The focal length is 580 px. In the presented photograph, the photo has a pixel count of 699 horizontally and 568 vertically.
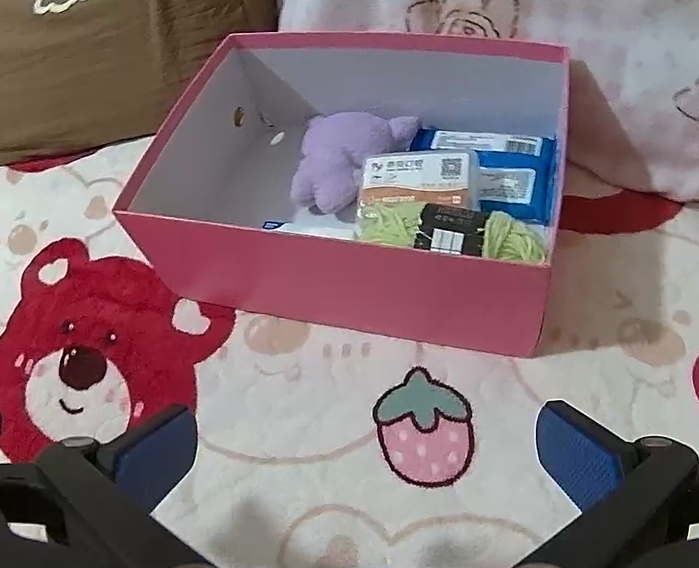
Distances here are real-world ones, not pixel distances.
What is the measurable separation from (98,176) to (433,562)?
1.568ft

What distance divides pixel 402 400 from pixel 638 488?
302 mm

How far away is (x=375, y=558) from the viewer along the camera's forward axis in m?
0.315

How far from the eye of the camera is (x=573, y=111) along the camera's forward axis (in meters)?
0.418

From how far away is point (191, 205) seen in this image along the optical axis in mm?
462

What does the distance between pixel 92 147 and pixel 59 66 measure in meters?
0.098

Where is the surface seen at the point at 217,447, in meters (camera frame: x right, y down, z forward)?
(-0.089, 0.111, 0.379)

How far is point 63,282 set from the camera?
0.488 m

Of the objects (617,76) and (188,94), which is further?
(188,94)

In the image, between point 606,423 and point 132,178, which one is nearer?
point 606,423

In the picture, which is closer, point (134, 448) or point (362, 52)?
point (134, 448)

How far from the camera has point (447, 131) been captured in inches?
18.93

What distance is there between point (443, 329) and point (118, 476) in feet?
0.977

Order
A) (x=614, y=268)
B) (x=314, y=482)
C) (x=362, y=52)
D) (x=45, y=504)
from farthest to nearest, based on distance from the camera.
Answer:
1. (x=362, y=52)
2. (x=614, y=268)
3. (x=314, y=482)
4. (x=45, y=504)

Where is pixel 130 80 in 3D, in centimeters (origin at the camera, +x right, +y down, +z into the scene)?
(-21.7, -20.0, 52.5)

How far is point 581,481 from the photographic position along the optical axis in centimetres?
10.7

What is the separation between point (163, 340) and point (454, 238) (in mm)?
234

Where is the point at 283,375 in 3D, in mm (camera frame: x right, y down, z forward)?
(-46, 64, 403)

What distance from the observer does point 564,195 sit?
1.450 ft

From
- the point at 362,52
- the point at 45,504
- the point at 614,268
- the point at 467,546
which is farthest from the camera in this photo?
the point at 362,52

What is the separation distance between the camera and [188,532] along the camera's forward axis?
0.342m

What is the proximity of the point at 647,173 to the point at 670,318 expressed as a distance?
0.122 meters

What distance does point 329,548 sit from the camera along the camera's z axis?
1.062ft
